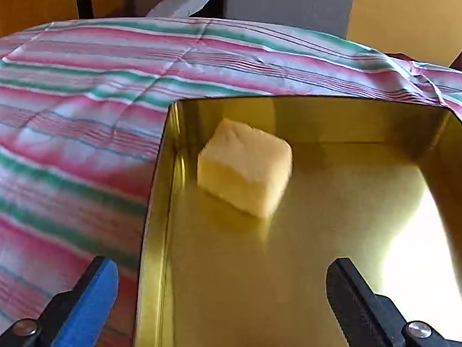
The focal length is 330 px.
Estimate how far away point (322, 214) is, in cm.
24.9
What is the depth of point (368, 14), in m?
0.805
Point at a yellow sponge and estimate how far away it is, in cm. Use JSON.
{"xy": [245, 166], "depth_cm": 23.9}
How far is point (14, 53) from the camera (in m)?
0.484
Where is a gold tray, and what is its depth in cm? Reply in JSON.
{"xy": [391, 185], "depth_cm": 26.9}
